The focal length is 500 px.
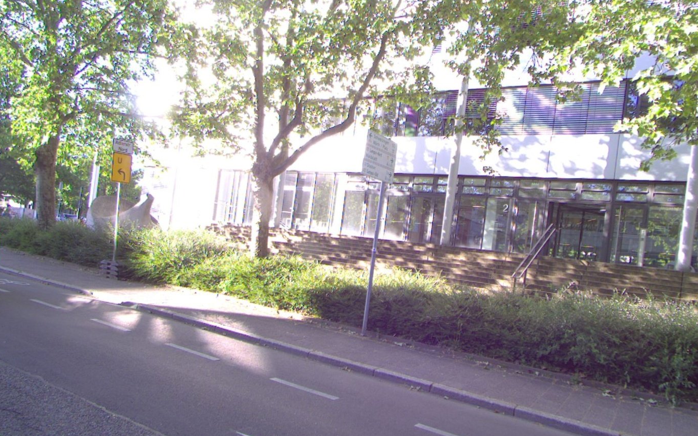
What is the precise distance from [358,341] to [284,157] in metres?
6.24

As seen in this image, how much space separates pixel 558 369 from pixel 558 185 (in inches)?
748

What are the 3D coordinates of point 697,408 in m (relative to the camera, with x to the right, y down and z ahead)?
(4.61, 2.41, 6.33)

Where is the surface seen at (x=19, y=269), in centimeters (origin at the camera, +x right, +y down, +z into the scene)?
(-861, 131, 1339)

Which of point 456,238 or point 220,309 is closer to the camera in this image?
point 220,309

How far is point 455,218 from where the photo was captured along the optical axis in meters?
22.5

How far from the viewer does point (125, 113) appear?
20.1 meters

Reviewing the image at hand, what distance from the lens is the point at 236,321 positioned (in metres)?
9.32

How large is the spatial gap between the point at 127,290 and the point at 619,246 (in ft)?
55.6

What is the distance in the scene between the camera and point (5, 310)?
7.99 m

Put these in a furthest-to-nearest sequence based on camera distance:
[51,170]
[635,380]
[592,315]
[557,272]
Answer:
[51,170], [557,272], [592,315], [635,380]

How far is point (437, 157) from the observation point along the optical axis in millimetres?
23127

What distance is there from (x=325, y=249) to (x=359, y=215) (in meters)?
7.74

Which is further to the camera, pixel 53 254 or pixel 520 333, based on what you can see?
pixel 53 254

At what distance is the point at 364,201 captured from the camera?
25.2m

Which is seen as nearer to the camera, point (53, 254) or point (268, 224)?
point (268, 224)

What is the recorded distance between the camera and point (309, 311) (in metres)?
10.2

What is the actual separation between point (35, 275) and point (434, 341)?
10023 mm

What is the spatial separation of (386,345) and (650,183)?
1479cm

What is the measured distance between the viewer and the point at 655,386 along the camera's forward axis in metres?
6.83

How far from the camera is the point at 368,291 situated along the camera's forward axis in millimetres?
9212

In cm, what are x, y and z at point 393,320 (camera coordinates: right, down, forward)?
(82, 181, 912)

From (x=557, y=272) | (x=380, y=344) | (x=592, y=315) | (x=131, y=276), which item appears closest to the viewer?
(x=592, y=315)
